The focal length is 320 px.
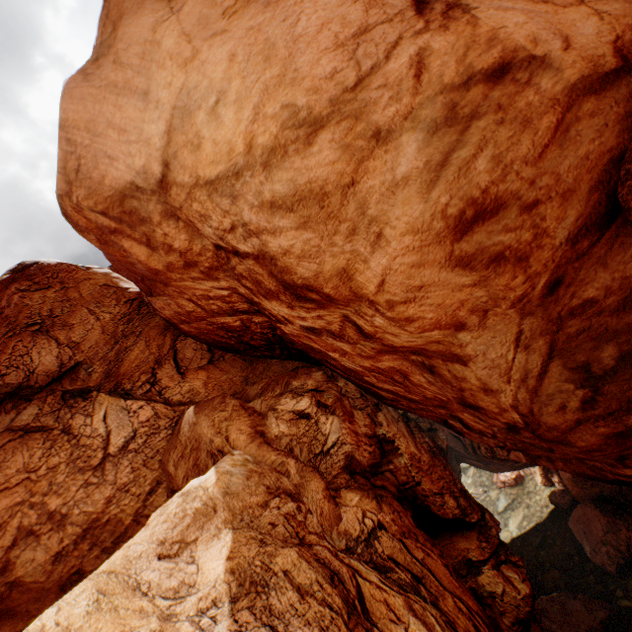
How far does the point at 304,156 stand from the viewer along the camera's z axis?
22.1 ft

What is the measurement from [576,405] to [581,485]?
804 inches

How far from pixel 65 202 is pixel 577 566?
3416 cm

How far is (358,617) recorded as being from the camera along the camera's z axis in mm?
6625

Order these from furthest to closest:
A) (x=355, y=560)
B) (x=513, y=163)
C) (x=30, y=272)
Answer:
(x=30, y=272) > (x=355, y=560) > (x=513, y=163)

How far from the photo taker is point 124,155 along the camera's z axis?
8.75 meters

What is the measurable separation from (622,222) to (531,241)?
1.94 m

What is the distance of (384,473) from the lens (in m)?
12.3

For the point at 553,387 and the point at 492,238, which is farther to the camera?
the point at 553,387

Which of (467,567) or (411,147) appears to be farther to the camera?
(467,567)

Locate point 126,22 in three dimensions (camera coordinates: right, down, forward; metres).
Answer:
(-4.95, -7.68, 8.27)

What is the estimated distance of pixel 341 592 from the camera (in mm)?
6961

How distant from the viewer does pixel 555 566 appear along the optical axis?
22125 mm

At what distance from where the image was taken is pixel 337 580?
23.8 ft

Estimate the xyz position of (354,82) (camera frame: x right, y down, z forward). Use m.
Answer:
(0.81, -4.96, 6.71)

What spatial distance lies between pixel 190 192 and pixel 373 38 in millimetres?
5435

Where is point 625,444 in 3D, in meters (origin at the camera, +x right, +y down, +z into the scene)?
(8.17, 3.40, 8.34)

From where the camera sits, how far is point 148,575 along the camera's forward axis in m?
6.99

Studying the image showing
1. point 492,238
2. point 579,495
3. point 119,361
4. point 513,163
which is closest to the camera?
point 513,163

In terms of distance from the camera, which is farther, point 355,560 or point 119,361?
point 119,361

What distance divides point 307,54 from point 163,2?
4629 millimetres

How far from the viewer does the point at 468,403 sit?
31.1 ft

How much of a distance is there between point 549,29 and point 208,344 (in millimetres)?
17689
